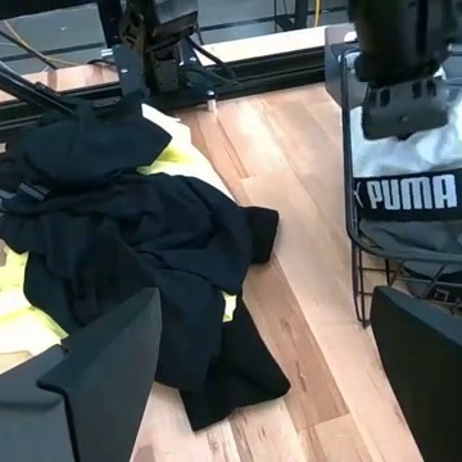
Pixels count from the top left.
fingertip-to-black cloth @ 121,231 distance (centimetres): 25.7
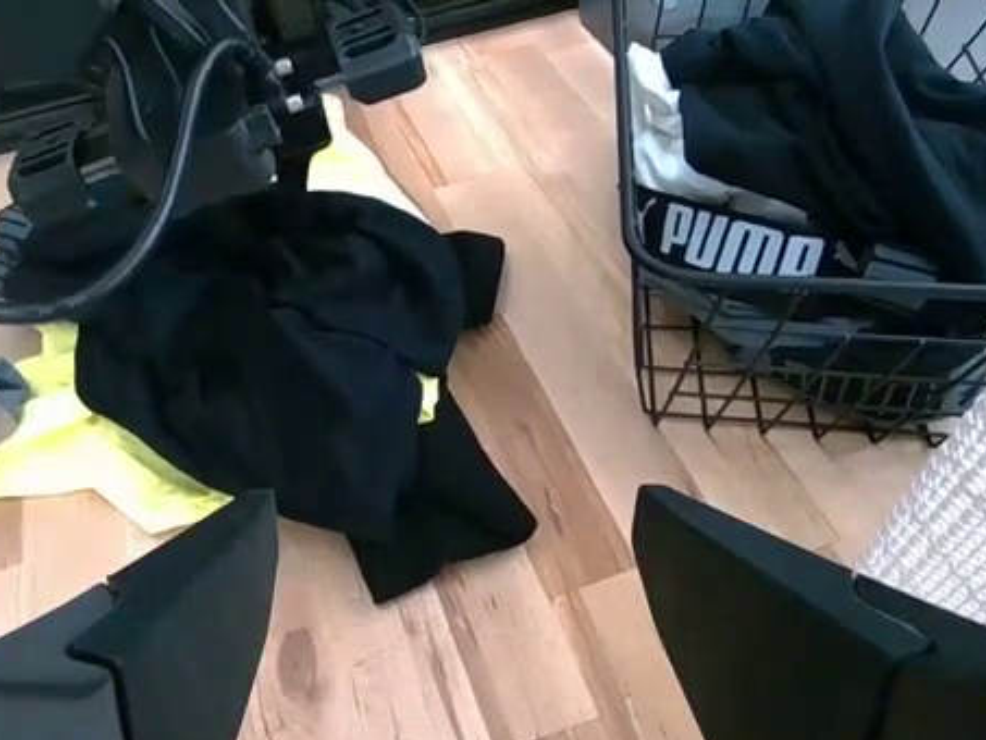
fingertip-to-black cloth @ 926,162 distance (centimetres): 27.5
